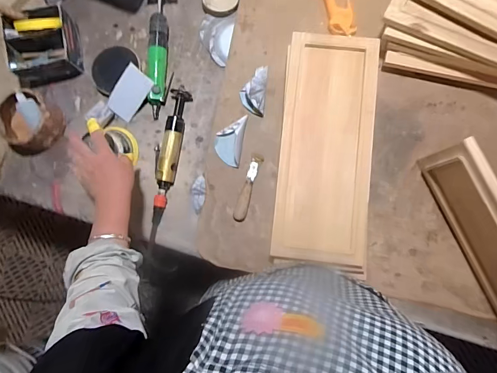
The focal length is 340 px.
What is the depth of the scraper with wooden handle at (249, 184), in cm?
72.7
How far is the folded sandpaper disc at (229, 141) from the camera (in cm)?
72.8
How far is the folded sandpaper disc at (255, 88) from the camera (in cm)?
73.4
